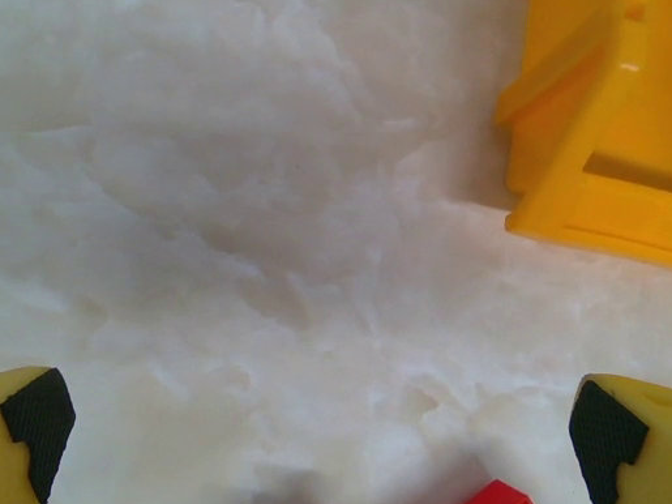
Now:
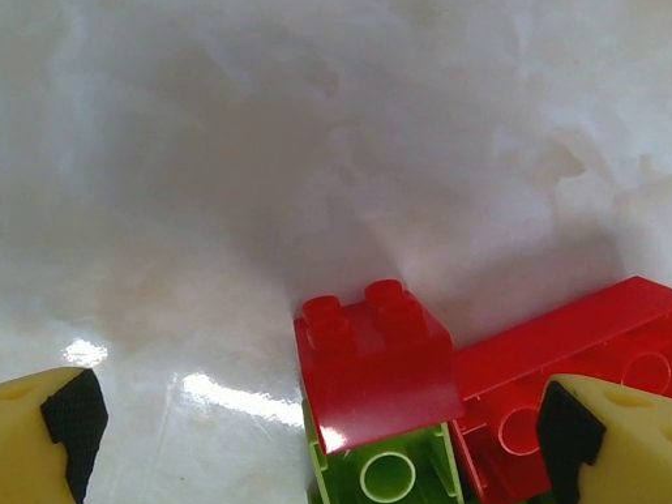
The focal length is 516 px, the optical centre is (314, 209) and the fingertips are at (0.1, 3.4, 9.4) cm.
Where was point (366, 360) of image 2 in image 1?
out of view
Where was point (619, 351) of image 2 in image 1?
out of view
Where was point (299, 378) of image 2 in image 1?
out of view
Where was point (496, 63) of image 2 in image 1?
[356, 343]
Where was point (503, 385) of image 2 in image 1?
out of view
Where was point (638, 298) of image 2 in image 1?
[497, 499]
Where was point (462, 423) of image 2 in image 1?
out of view
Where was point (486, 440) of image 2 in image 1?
out of view
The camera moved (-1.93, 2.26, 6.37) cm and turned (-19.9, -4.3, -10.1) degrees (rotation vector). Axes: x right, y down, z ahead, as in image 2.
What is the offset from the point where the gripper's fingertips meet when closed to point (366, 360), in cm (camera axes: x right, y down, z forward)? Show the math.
In image 1: out of view, so can't triangulate
Depth ~ 10.9 cm
Right of the camera = (x - centre x) * depth / focal length = (366 - 314) * 10.9 / 516 = 1.1 cm
Down from the camera = (y - centre y) * depth / focal length = (360 - 209) * 10.9 / 516 = 3.2 cm
Offset = (right, down, depth) - fingertips = (1.1, 3.2, 10.9) - (0.1, 3.4, 9.4) = (1.0, -0.2, 1.5) cm
Would the fingertips close on that exact spot? maybe
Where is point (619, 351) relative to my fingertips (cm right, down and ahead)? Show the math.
In image 1: out of view, so can't triangulate
Depth ~ 12.2 cm
Right of the camera = (x - centre x) * depth / focal length = (619 - 314) * 12.2 / 516 = 7.2 cm
Down from the camera = (y - centre y) * depth / focal length = (351 - 209) * 12.2 / 516 = 3.4 cm
Offset = (right, down, depth) - fingertips = (7.2, 3.4, 12.2) - (0.1, 3.4, 9.4) = (7.1, 0.0, 2.8) cm
Would the fingertips close on that exact spot? no
